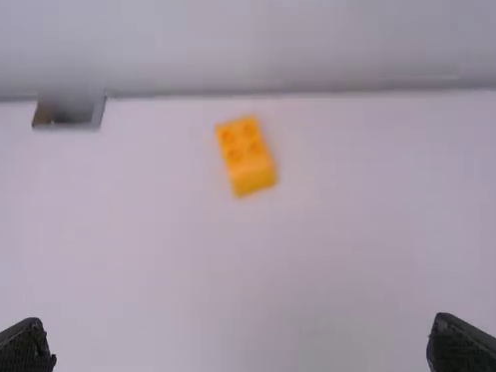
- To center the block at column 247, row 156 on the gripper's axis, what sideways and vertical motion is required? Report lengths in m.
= 0.007 to the right; 0.027 down
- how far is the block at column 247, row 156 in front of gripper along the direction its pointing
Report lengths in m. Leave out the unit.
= 0.200
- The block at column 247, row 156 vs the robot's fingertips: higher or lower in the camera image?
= higher
